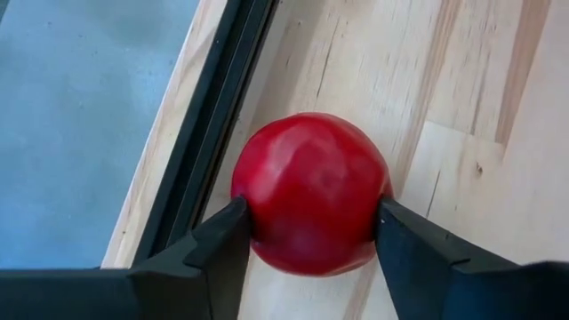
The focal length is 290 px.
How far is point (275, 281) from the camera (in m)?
0.126
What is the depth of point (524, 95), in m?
0.120
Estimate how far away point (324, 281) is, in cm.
12.5
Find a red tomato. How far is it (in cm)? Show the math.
Pixel: (311, 174)
Edges: (288, 118), (339, 272)
Span in pixels = √((339 − 288)² + (272 − 118)²) = 162 px
True span ≈ 5.8 cm
Distance = focal length × true span ÷ span in pixels = 290 × 5.8 ÷ 162 = 10.4 cm
